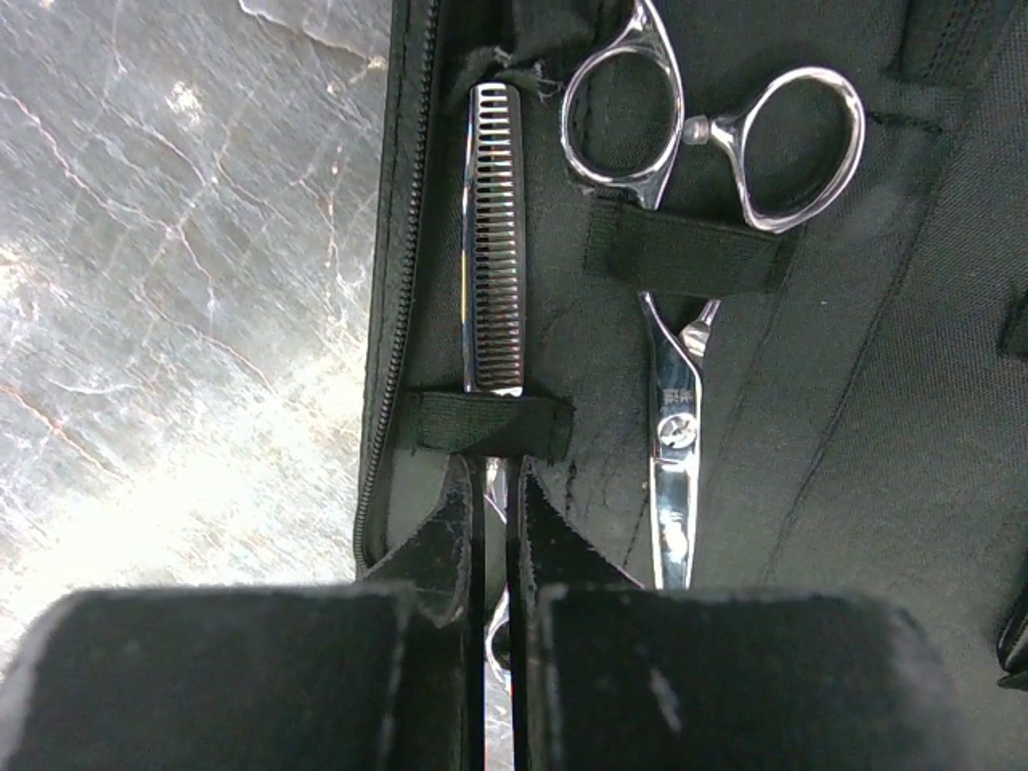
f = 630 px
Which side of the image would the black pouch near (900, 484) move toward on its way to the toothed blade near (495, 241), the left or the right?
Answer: left
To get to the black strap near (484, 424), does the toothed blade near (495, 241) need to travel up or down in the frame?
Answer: down
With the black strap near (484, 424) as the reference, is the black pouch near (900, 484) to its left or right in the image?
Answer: right
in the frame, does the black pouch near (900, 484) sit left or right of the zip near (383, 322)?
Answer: right
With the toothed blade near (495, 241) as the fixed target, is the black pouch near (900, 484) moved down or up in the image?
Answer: up
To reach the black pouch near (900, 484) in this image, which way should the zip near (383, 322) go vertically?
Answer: down
